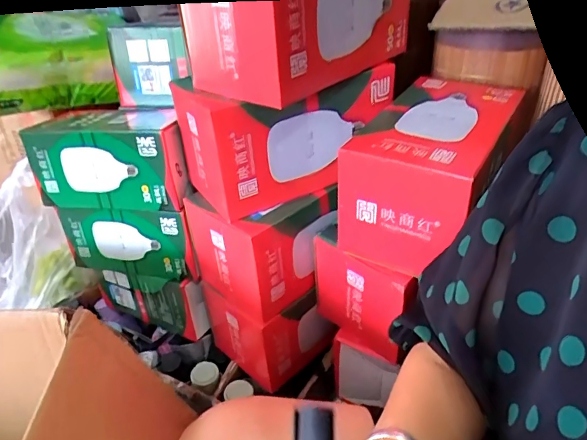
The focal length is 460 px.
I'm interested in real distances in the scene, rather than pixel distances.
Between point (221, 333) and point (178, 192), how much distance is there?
0.23 meters

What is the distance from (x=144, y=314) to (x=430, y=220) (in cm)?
47.0

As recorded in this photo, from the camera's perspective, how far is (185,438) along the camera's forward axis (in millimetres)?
391

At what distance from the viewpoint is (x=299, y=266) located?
1.823 ft

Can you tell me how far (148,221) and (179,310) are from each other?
0.14 meters

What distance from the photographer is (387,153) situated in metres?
0.43

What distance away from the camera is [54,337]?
44.0 centimetres

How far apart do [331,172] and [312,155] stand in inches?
1.49

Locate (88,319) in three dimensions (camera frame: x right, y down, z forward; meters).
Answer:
(-0.191, 0.093, 0.427)

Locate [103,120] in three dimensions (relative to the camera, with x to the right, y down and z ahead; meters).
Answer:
(-0.238, -0.125, 0.573)

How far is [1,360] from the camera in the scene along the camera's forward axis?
1.557 feet

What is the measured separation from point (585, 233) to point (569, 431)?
0.11m

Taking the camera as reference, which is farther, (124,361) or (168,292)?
(168,292)

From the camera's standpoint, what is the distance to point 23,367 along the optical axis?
19.19 inches

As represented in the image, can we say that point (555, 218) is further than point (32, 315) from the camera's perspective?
No

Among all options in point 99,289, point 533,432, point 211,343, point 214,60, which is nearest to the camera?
point 533,432

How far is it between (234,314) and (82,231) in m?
0.24

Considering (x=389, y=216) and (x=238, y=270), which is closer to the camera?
(x=389, y=216)

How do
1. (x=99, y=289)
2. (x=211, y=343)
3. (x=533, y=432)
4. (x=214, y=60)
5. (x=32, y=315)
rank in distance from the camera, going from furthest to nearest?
1. (x=99, y=289)
2. (x=211, y=343)
3. (x=214, y=60)
4. (x=32, y=315)
5. (x=533, y=432)

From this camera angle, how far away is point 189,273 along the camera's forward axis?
0.61m

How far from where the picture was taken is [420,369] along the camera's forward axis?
36.5 centimetres

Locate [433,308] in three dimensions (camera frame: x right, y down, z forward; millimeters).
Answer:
(110, 70, 360)

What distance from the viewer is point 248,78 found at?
1.572 ft
